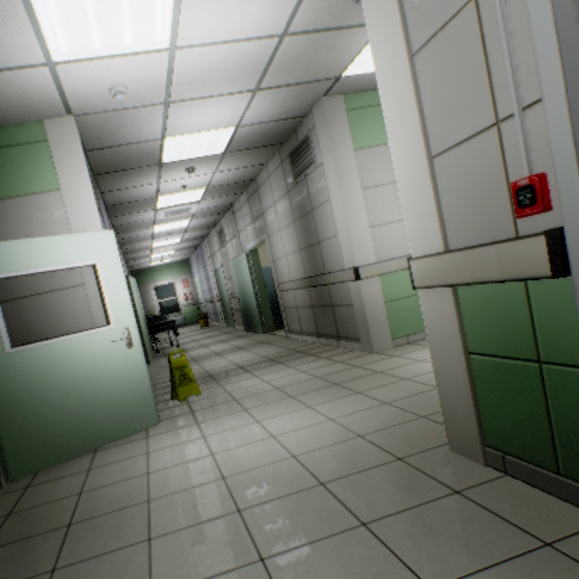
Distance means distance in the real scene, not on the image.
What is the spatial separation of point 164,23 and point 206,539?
3.60 meters

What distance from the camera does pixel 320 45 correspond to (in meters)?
4.59

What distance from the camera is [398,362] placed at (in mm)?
5189

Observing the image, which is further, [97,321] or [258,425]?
[97,321]

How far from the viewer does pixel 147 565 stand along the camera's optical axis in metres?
1.97

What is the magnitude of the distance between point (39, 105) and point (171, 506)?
380 centimetres

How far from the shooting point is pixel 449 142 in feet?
7.46

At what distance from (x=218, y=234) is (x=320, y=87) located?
888 centimetres

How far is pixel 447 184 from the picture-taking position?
2.34 metres

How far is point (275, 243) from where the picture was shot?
29.1 feet

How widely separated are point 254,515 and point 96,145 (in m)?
4.79

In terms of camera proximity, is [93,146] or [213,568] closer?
[213,568]

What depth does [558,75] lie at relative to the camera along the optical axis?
171 centimetres

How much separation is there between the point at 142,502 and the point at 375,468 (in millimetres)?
1467

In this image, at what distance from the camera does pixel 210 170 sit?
7.77 meters

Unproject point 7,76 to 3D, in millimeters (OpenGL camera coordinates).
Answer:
(-2300, 1722, -3539)

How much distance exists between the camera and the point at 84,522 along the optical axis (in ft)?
8.29

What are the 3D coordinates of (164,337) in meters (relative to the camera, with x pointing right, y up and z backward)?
(-5.21, -1.99, -17.87)

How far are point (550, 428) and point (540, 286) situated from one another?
0.62 m

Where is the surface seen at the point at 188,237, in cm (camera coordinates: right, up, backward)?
(-347, 170, -1497)

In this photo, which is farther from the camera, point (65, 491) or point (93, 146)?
point (93, 146)

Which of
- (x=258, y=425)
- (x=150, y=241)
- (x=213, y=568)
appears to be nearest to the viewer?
(x=213, y=568)

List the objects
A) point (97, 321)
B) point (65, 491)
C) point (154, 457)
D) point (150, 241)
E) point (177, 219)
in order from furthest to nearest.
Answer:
point (150, 241) → point (177, 219) → point (97, 321) → point (154, 457) → point (65, 491)
